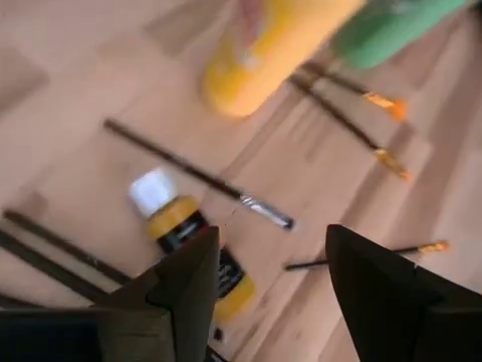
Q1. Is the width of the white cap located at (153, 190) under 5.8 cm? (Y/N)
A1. Y

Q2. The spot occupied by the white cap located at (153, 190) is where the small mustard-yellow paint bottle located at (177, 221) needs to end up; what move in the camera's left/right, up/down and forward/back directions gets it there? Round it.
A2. 1 cm to the left, 2 cm up, 0 cm forward

